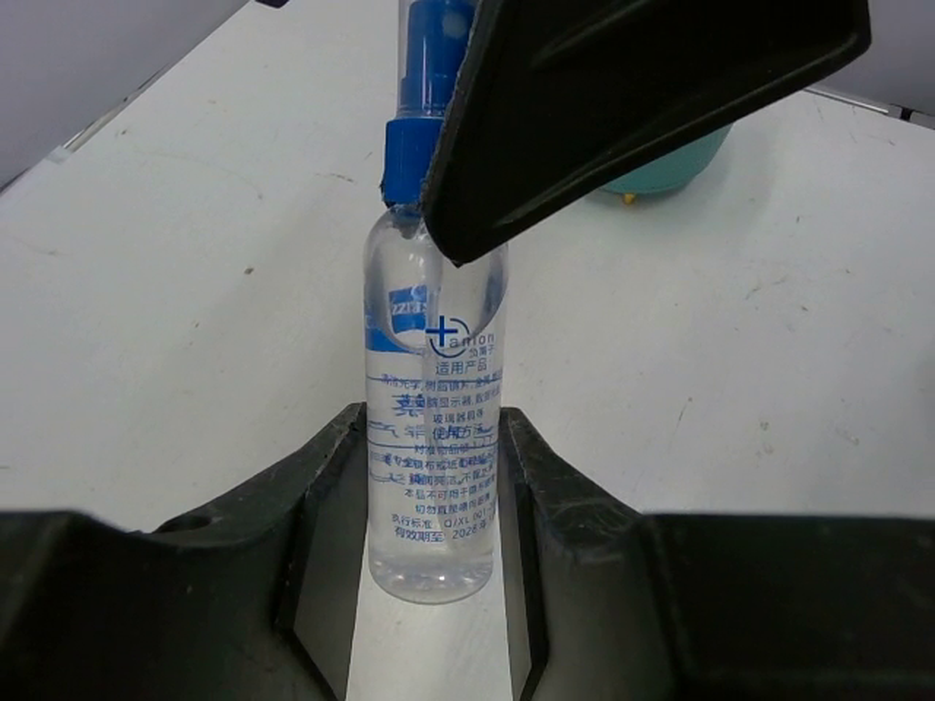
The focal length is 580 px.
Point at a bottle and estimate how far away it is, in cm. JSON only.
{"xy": [433, 313], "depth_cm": 11.9}
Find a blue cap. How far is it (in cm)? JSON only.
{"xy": [436, 22], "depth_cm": 11.2}
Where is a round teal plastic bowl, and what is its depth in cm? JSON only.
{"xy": [677, 168], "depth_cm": 41.2}
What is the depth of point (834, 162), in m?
0.47
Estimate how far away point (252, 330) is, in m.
0.41
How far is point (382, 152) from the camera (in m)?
0.49
